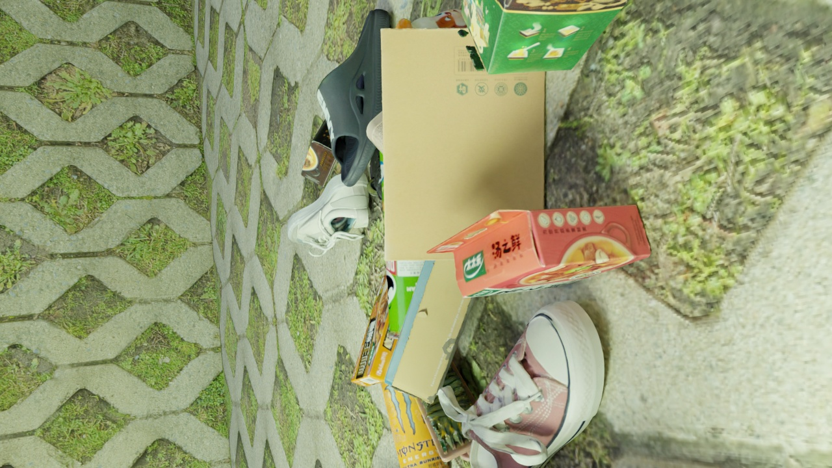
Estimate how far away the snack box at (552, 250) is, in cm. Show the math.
Edge pixels: (428, 252), (643, 222)
True size across the line of sight ≈ 16.9 cm
Size in pixels = √((643 - 428)² + (252 - 222)²) = 217 px
Focal length ≈ 600 px
Distance = focal length × true size / size in pixels = 600 × 16.9 / 217 = 46.7 cm
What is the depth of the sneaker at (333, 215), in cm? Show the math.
Edge pixels: (293, 242), (365, 176)
True size across the line of sight ≈ 15.9 cm
Size in pixels = √((365 - 293)² + (242 - 176)²) = 98 px
Distance = focal length × true size / size in pixels = 600 × 15.9 / 98 = 97.3 cm
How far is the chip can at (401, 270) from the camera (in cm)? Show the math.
Edge pixels: (381, 153), (388, 343)
True size across the line of sight ≈ 22.8 cm
Size in pixels = √((388 - 381)² + (343 - 153)²) = 190 px
Distance = focal length × true size / size in pixels = 600 × 22.8 / 190 = 72.0 cm
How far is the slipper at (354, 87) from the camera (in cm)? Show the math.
Edge pixels: (370, 11), (350, 187)
True size across the line of sight ≈ 23.3 cm
Size in pixels = √((370 - 350)² + (187 - 11)²) = 177 px
Distance = focal length × true size / size in pixels = 600 × 23.3 / 177 = 79.0 cm
